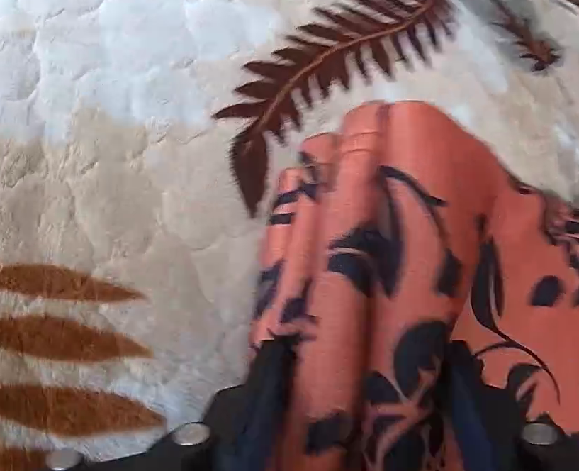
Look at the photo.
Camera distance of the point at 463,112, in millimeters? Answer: 226 millimeters
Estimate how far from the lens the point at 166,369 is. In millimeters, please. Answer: 117 millimeters
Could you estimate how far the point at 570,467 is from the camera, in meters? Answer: 0.057 meters
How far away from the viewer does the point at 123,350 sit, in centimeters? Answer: 11.3 centimeters
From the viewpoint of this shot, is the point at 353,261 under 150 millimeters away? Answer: Yes
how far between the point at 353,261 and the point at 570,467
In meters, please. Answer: 0.070 meters
